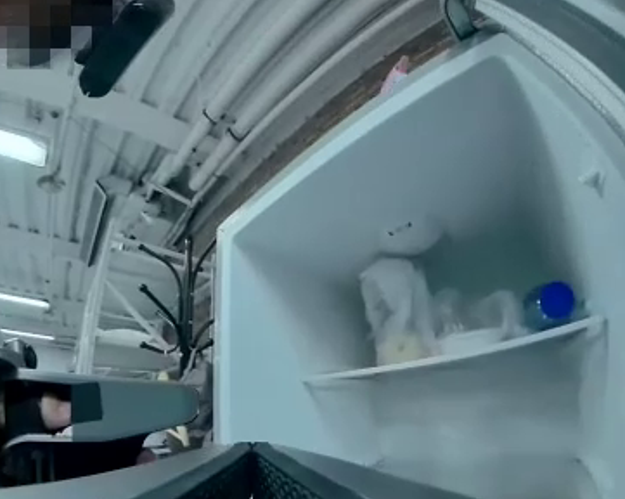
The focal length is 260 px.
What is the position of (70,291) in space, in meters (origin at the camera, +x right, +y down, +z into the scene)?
(-3.493, 0.449, 2.780)

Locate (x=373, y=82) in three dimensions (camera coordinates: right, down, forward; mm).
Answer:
(301, -781, 1197)

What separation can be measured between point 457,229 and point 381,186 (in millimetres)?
192

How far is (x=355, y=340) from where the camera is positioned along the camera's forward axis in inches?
22.87

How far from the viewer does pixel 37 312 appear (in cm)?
260.9

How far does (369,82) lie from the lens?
1214mm

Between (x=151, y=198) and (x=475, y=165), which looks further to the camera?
(x=151, y=198)

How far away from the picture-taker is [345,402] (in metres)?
0.463

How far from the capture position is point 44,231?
1943 millimetres

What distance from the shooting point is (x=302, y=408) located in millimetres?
373

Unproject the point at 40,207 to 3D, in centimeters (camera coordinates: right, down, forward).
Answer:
(-249.7, -57.2, 171.3)

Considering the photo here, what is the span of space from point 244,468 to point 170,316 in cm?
70.9

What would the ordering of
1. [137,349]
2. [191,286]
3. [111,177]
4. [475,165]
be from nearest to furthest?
[475,165] → [191,286] → [137,349] → [111,177]

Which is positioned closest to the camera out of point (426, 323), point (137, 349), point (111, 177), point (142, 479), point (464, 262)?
point (142, 479)

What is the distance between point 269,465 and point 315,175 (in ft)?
1.041

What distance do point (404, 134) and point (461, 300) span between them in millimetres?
248

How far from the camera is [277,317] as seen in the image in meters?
0.418

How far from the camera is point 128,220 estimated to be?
1.774 m

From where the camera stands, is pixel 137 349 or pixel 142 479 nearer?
pixel 142 479

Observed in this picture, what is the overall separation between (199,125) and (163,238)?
3.736 feet

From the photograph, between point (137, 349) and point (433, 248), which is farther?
point (137, 349)

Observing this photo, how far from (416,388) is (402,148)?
49.0cm

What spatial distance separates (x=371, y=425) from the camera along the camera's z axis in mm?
505
